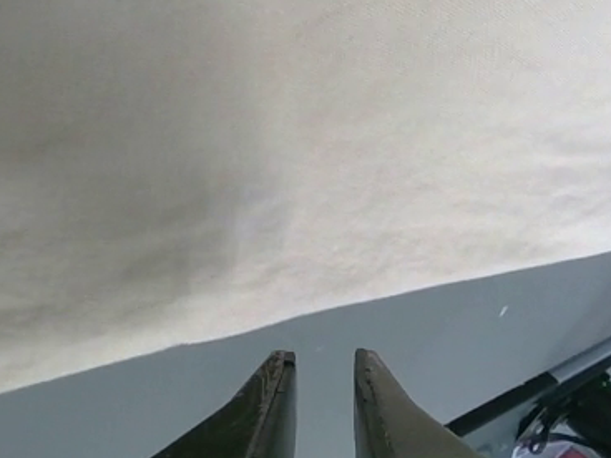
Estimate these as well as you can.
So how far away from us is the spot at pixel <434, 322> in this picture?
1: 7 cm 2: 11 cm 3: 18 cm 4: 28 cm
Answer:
4
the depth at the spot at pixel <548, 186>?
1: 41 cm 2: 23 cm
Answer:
2
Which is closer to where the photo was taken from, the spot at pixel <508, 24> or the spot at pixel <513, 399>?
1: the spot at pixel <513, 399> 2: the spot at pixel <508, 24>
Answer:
2
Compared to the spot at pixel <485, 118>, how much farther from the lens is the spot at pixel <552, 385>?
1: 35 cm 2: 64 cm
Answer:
1
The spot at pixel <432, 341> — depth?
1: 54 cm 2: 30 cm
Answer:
2
